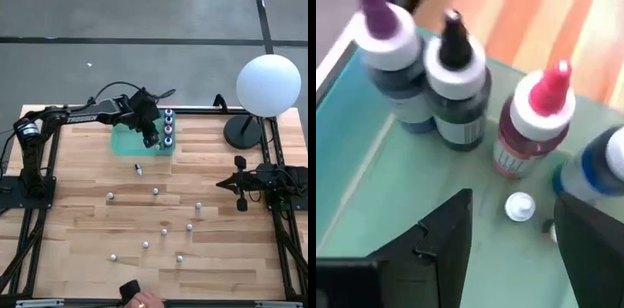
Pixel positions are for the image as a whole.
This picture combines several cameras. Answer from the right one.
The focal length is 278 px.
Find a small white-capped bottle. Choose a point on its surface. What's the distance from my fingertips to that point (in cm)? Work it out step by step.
Where the fingertips would meet: at (519, 204), depth ≈ 11.0 cm
Small white-capped bottle: at (519, 206), depth ≈ 16.2 cm
Forward = object depth − fingertip depth = 16.2 − 11.0 = 5.2 cm
Right of the fingertips ≈ 0.5 cm
Down from the fingertips ≈ 1.0 cm
Total distance = √(forward² + right² + down²) = √(5.2² + 0.5² + 1.0²) = 5.3 cm
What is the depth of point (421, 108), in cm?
16.8
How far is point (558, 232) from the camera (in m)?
0.097
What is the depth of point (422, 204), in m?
0.198
